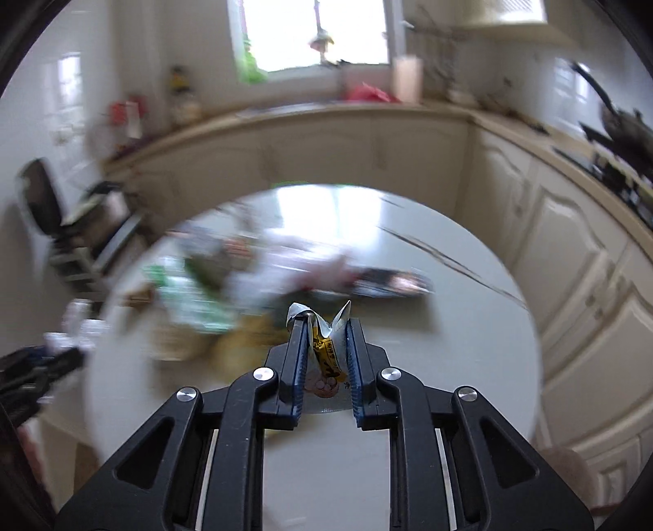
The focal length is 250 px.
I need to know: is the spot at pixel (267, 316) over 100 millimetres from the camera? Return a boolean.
True

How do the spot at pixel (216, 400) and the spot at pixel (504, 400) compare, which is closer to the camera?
It's the spot at pixel (216, 400).

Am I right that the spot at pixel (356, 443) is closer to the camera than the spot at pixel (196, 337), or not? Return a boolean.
True

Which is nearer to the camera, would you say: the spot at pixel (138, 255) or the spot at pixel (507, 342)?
I'd say the spot at pixel (507, 342).

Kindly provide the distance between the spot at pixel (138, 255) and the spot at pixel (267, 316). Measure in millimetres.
About 975 millimetres, straight-line.

